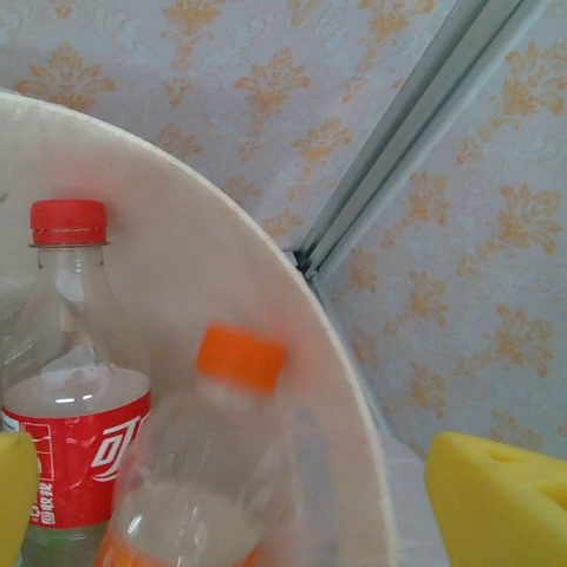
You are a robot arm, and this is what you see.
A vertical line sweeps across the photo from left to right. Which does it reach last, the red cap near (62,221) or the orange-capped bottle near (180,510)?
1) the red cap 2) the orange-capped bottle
2)

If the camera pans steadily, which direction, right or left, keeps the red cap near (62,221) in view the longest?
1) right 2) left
2)

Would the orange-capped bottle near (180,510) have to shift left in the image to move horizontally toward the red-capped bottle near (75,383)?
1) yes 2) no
1)

